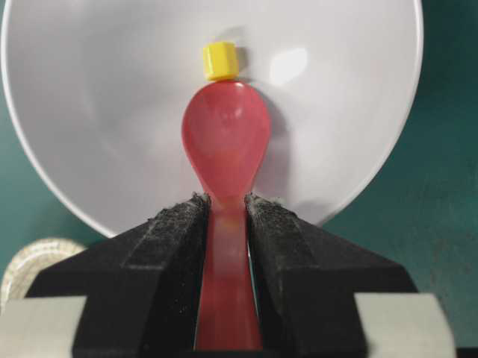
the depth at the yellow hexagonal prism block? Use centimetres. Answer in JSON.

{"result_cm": 20.7}

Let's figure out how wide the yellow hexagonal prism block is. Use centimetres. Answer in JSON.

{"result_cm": 1.6}

